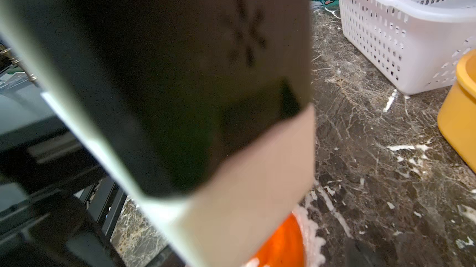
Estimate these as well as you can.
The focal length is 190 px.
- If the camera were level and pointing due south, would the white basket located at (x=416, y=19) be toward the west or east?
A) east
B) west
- B
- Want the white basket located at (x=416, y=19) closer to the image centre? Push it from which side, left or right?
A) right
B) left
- A
